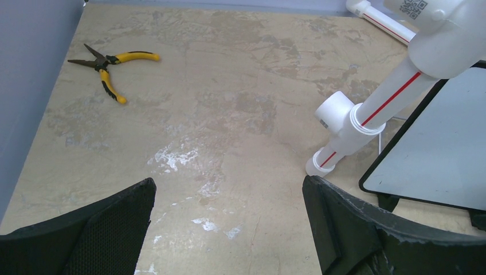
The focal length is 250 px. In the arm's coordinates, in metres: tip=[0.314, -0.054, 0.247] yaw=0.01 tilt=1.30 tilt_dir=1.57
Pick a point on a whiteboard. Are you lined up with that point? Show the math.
Whiteboard: at (427, 168)
Where the gripper would land if lowered straight down: (233, 226)
Gap right in the picture ≈ 0.250 m
Gap up in the picture ≈ 0.063 m
Picture right, in the arm's axes = (cos(yaw), sin(yaw)) = (cos(0.01), sin(0.01)) = (1.000, 0.010)
Picture up, in the arm's axes = (-sin(yaw), cos(yaw)) = (-0.010, 1.000)
Move = gap right * picture right + gap up * picture up = 0.250 * (1.000, 0.010) + 0.063 * (-0.010, 1.000) = (0.249, 0.066) m
Target = tip + move = (0.314, -0.054) + (0.249, 0.066) = (0.563, 0.012) m
Length of the move = sqrt(0.249^2 + 0.066^2) = 0.258 m
Lined up (within 0.02 m)? 0.258 >= 0.02, so no
